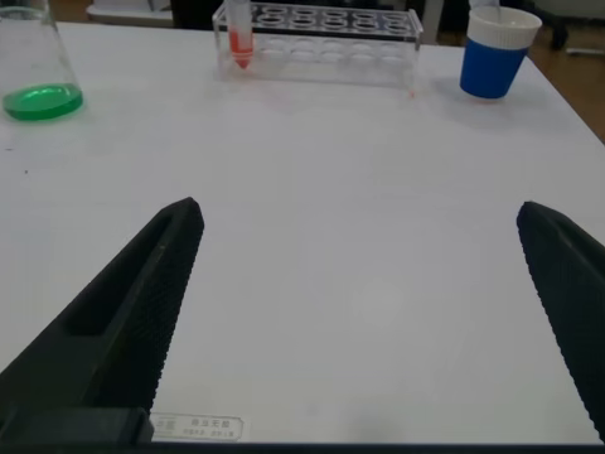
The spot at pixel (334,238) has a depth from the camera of 12.5 in.
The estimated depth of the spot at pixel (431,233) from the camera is 12.7 in.
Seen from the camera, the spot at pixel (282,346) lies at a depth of 9.9 in.
